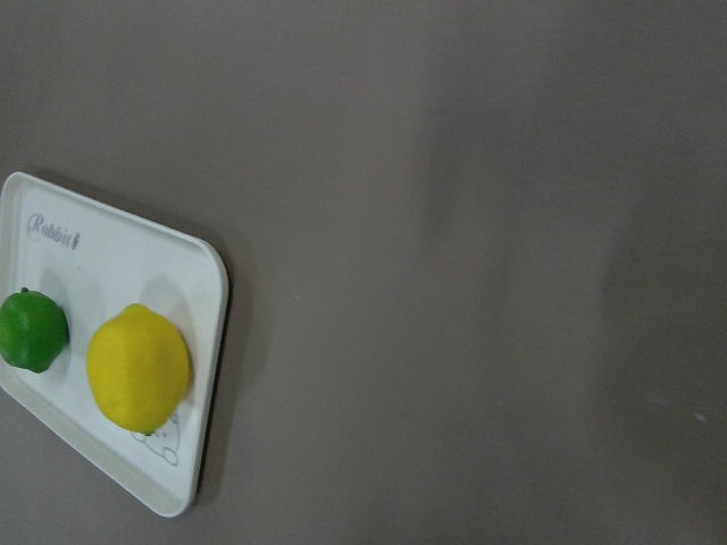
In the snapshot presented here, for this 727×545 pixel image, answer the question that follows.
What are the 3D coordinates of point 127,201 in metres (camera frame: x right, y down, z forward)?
(-0.189, -0.055, 0.420)

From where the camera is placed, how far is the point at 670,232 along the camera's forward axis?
0.739ft

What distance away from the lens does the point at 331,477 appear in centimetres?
33.4

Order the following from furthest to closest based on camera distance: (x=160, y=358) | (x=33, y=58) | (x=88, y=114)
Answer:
(x=33, y=58)
(x=88, y=114)
(x=160, y=358)

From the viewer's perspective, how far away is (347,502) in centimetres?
32.9

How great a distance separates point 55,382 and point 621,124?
51.6 cm

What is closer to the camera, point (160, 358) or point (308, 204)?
point (308, 204)

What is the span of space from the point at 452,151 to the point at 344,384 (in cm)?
15.2

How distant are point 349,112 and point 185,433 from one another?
0.883 ft

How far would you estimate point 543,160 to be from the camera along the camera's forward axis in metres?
0.250

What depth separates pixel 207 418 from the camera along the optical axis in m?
0.385

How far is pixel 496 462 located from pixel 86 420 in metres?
0.379

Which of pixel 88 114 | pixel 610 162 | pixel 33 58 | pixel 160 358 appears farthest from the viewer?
pixel 33 58

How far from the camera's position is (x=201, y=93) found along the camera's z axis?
36.6 cm

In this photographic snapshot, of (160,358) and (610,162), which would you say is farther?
(160,358)

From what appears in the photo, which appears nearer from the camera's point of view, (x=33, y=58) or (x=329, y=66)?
(x=329, y=66)

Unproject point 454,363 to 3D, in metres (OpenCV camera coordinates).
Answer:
(0.049, 0.050, 0.284)

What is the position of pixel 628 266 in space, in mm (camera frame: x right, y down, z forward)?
(118, -2, 235)

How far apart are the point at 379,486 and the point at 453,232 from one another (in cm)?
15.9

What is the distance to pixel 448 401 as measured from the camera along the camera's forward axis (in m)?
0.287

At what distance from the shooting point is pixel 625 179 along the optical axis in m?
0.233

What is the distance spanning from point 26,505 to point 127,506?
187 millimetres

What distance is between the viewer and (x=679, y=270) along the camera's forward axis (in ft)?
0.737
